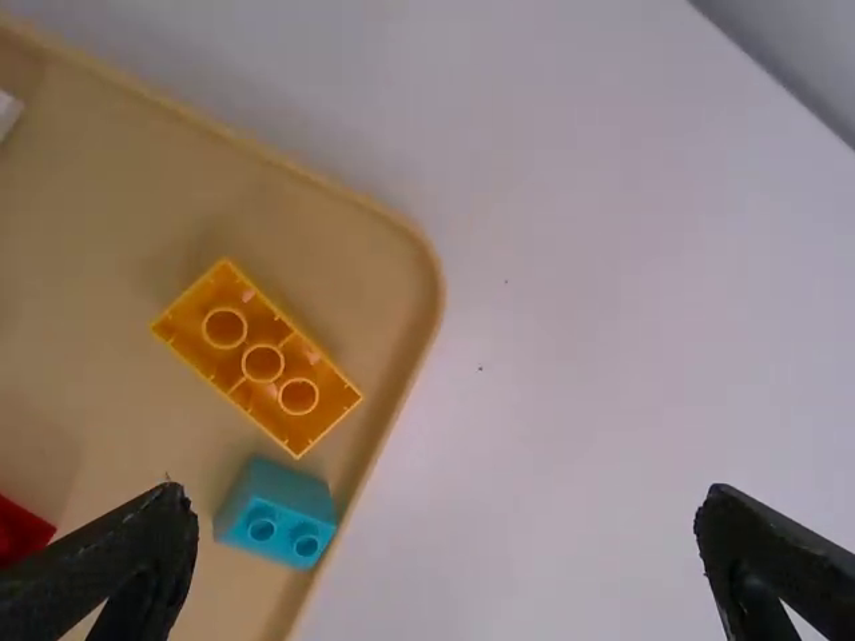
### my fingertips and the teal block at (278, 510), less than 50 mm apart? True or false?
false

### What is the fingertip distance to the orange-yellow block at (261, 358) in mm?
99 mm

